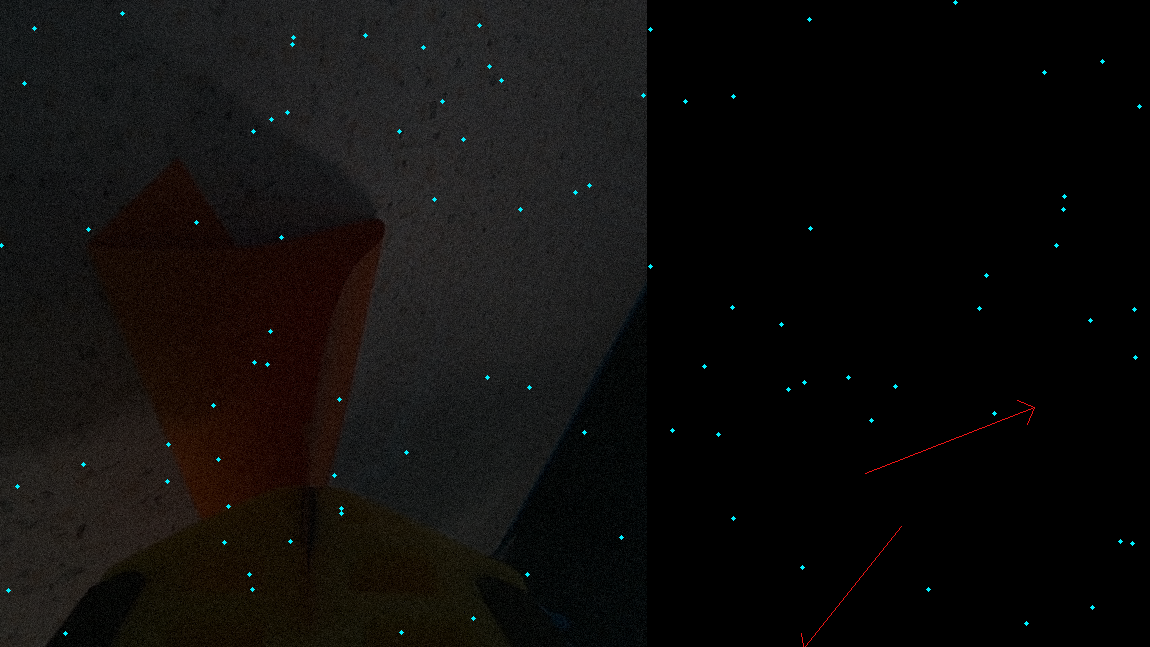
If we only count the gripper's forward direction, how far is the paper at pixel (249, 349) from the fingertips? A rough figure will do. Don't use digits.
three centimetres
